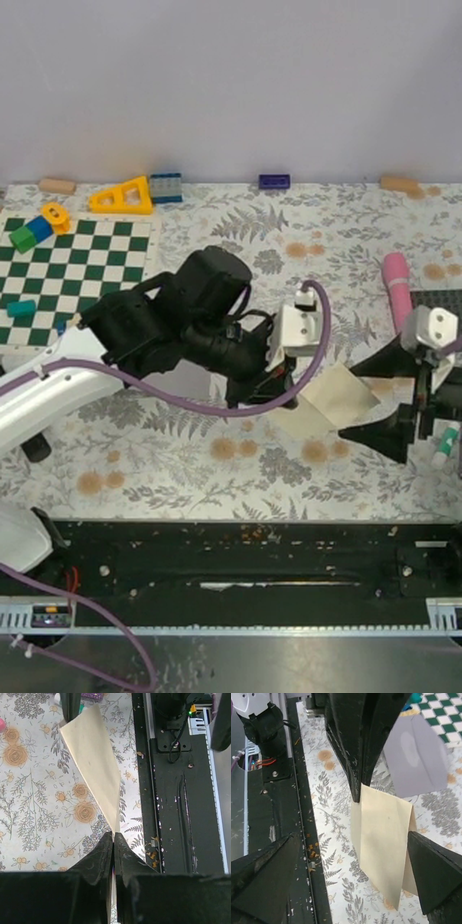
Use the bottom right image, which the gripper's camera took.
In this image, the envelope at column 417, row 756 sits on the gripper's right.
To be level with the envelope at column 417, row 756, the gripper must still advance 0.360 metres.
